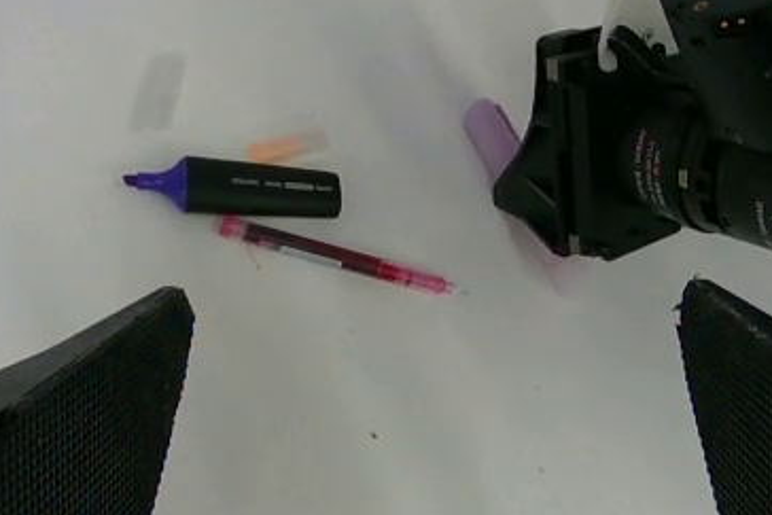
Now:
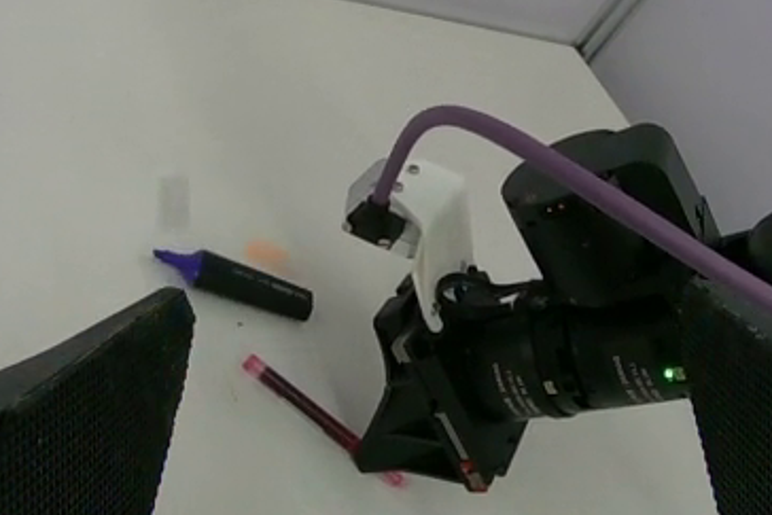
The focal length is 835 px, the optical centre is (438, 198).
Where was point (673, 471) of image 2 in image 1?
out of view
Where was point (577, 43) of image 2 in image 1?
out of view
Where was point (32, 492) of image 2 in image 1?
on the gripper
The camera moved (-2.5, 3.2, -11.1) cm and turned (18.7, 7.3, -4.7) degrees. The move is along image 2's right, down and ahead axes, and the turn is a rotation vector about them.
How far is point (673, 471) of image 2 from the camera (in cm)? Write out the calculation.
In image 1: out of view, so can't triangulate
Depth by eye ≈ 59.7 cm
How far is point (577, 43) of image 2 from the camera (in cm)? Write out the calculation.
In image 1: out of view, so can't triangulate
Depth by eye ≈ 107.6 cm
